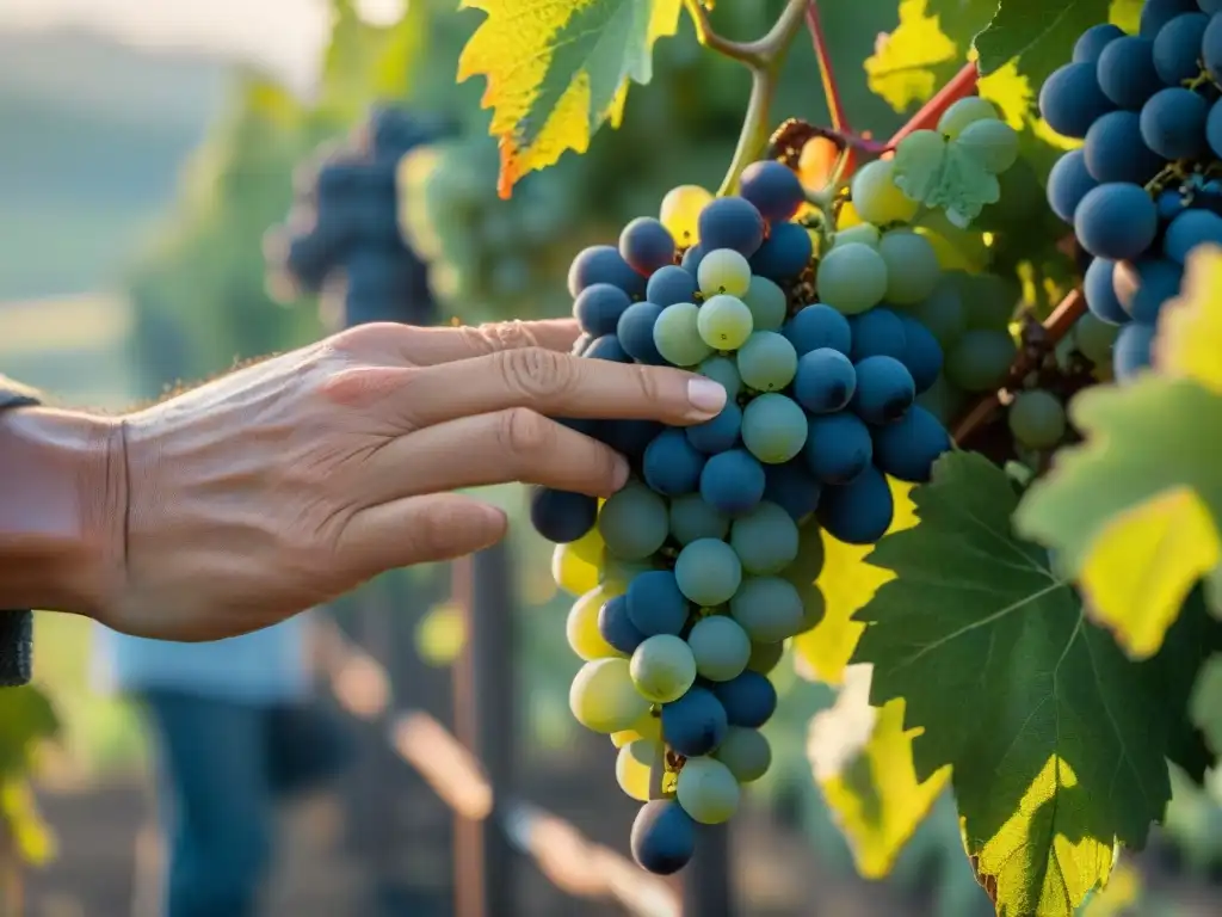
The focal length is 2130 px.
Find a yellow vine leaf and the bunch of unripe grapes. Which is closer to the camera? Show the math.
Yellow vine leaf: at (847, 596), depth ≈ 62.0 cm
Bunch of unripe grapes: at (739, 466), depth ≈ 54.8 cm
Depths: 54.8 < 62.0
Answer: bunch of unripe grapes
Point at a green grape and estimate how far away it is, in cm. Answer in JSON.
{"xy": [606, 696], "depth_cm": 56.1}
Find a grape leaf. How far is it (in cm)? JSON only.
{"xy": [870, 775], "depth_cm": 63.7}
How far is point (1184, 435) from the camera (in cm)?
40.9
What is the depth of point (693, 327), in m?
0.559
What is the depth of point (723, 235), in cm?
55.7
